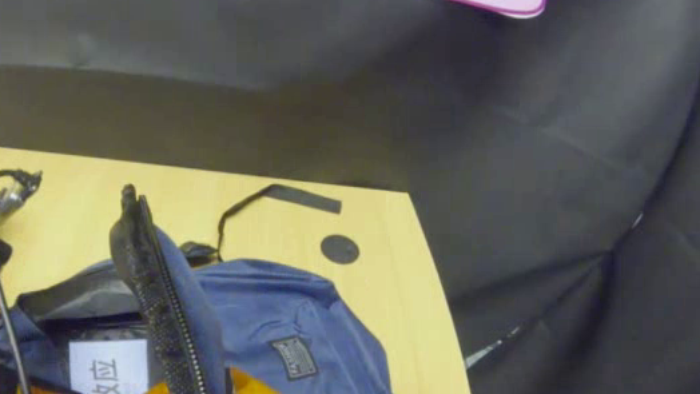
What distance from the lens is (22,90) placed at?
51.1cm

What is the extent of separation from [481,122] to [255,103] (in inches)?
12.83

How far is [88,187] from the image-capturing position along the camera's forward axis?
569 mm

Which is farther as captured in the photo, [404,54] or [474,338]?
[474,338]

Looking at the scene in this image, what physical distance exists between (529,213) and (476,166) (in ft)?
0.479

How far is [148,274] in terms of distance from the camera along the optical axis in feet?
0.410

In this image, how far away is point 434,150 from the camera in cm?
66.6

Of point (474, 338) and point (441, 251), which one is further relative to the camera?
point (474, 338)

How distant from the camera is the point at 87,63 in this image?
0.505 m

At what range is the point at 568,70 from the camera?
0.564 metres

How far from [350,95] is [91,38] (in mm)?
363

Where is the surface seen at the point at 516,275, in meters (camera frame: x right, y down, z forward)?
(0.334, 0.161, 0.809)

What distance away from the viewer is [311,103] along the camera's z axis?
588 mm

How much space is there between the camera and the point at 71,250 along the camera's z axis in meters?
0.467

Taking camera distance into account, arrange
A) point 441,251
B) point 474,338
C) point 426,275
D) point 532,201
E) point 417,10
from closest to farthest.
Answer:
point 417,10 < point 426,275 < point 532,201 < point 441,251 < point 474,338

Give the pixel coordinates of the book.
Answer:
(108, 367)

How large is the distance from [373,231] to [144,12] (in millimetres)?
467

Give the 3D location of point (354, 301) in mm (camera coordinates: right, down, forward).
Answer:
(10, 143, 535)
